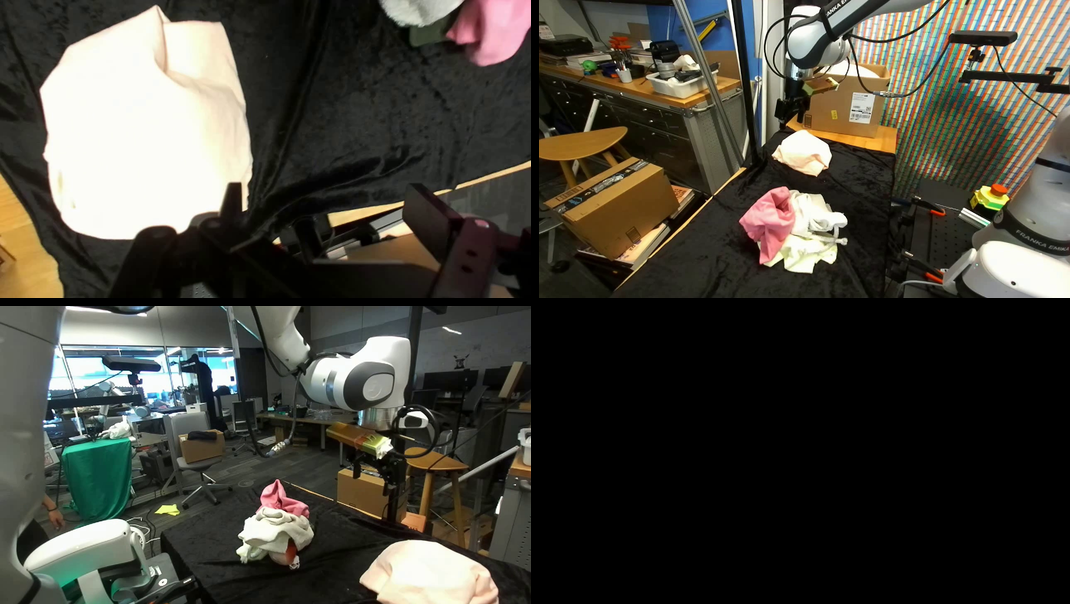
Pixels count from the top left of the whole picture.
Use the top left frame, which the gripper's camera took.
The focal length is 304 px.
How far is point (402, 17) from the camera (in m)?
0.316
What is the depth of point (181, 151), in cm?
32.1
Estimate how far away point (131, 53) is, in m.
0.298
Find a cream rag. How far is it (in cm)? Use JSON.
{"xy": [141, 136], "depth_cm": 30.7}
